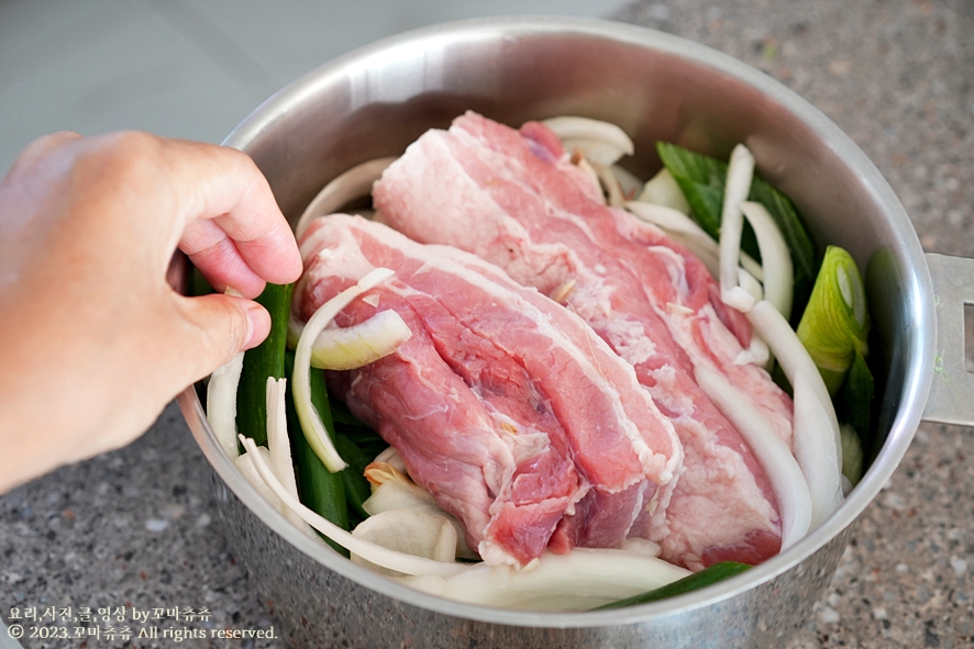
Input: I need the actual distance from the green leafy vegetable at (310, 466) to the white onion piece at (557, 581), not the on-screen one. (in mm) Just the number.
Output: 79
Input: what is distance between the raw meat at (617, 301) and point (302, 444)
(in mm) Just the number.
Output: 104
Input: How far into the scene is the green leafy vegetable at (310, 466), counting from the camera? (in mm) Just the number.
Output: 384
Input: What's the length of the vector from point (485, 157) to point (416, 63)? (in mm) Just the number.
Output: 42
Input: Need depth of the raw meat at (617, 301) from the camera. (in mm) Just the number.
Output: 407
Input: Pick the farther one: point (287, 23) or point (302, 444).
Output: point (287, 23)
